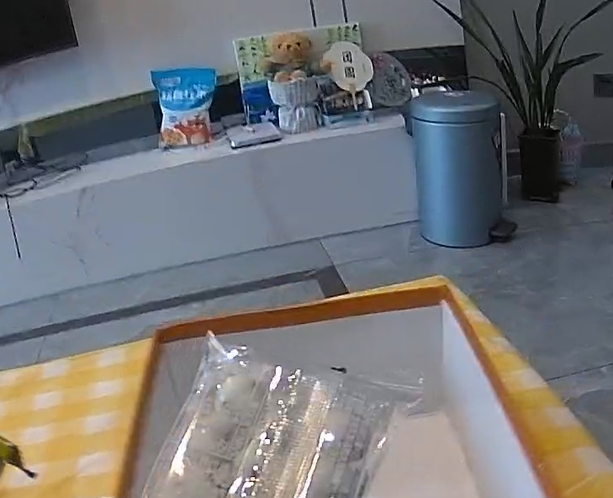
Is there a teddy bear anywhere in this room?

Yes, there is.

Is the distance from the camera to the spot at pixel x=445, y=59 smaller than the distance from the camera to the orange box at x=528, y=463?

No.

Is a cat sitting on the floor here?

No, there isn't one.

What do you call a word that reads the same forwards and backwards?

A word that reads the same in both directions is called a palindrome.

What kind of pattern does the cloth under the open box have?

A checked pattern

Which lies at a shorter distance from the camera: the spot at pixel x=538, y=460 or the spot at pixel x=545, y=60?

The spot at pixel x=538, y=460.

